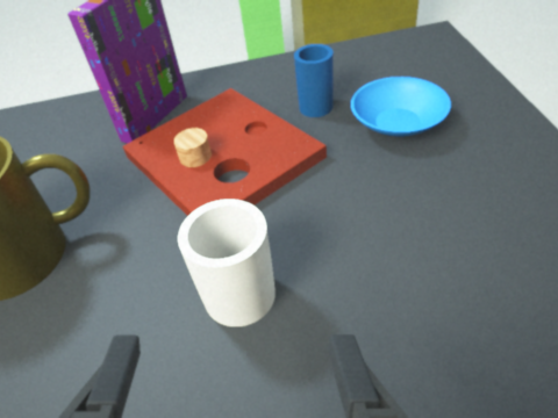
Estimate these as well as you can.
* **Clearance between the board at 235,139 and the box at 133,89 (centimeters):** 1.0
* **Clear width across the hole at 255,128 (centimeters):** 2.0
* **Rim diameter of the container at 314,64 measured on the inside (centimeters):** 2.6
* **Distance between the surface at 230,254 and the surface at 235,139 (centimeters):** 13.2
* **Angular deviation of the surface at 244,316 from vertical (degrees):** 2
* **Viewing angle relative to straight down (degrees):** 44
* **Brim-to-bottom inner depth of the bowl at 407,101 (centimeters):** 1.9
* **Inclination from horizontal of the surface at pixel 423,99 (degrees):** 41
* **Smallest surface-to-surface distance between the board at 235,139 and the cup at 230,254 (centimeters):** 3.6
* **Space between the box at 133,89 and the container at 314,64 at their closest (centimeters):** 12.0
